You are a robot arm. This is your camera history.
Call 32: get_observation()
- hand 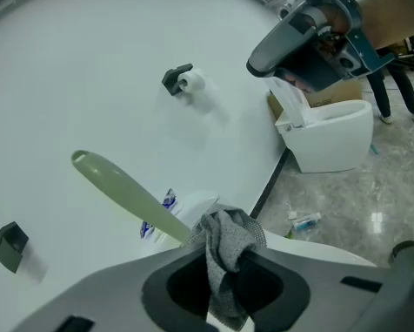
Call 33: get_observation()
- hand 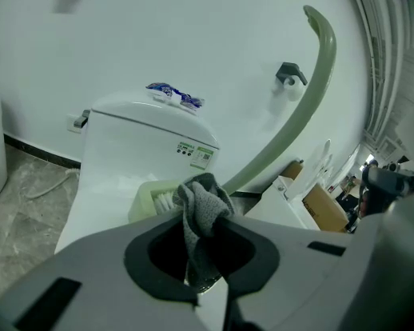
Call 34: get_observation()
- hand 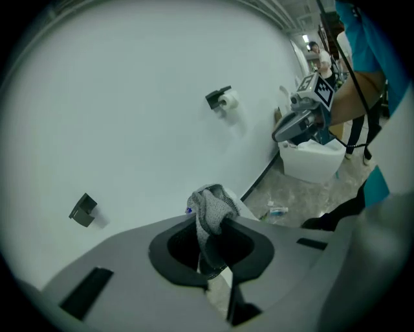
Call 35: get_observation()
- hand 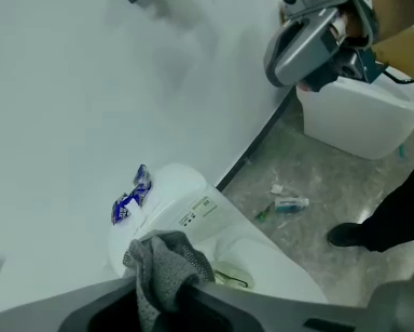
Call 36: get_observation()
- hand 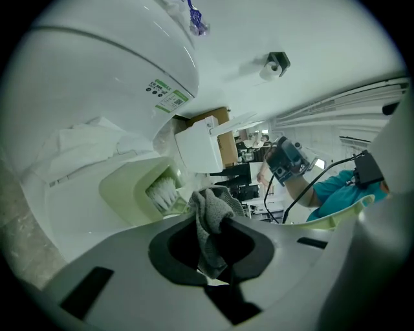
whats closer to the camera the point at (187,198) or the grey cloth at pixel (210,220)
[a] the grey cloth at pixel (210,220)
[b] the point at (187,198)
a
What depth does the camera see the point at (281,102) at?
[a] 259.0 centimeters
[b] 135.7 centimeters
b
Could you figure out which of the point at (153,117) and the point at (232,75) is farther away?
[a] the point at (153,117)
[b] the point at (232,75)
b
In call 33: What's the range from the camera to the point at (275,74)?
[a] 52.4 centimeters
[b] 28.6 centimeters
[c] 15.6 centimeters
a
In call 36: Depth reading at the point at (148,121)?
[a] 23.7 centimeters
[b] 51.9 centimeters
a
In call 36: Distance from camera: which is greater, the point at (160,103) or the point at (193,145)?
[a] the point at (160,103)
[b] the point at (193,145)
b
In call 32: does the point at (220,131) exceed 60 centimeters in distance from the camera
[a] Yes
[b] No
a
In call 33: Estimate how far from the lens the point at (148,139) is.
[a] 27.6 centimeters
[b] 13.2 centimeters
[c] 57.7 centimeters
a
